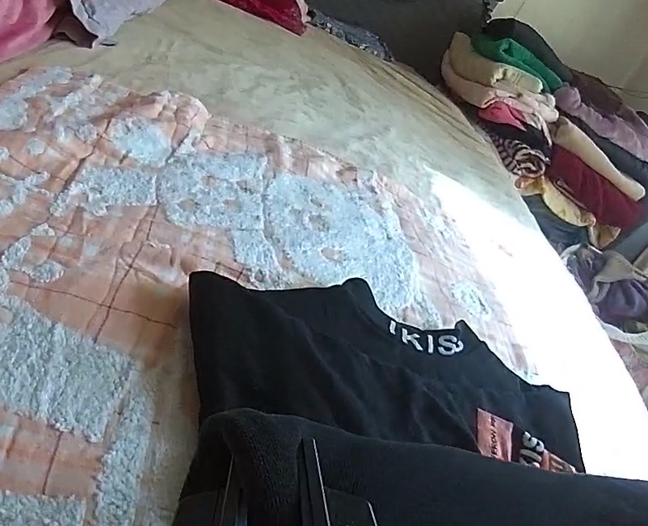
**Find which of the surface at 192,296 and the surface at 504,158 lies farther from the camera. Return JSON.**
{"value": "surface at 504,158"}

**In terms of distance from the camera, by what margin does the surface at 548,267 exceed the surface at 246,501? In centimetres, please. Return JSON.**
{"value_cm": 77.0}

**nearer the camera? the surface at 275,50 or the surface at 153,15
Return JSON.**
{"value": "surface at 153,15"}

